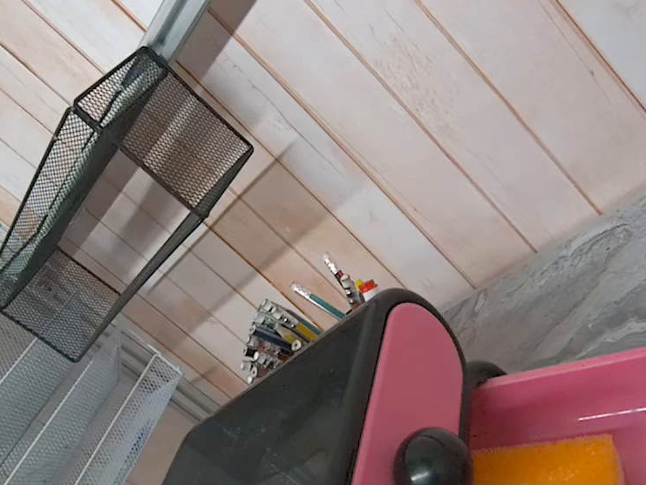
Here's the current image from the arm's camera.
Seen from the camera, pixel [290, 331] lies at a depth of 0.408 meters.
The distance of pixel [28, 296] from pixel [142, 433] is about 0.220 meters.
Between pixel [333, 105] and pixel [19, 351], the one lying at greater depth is pixel [19, 351].
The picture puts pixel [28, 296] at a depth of 0.721 meters.
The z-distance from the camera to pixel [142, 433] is 0.769 meters.
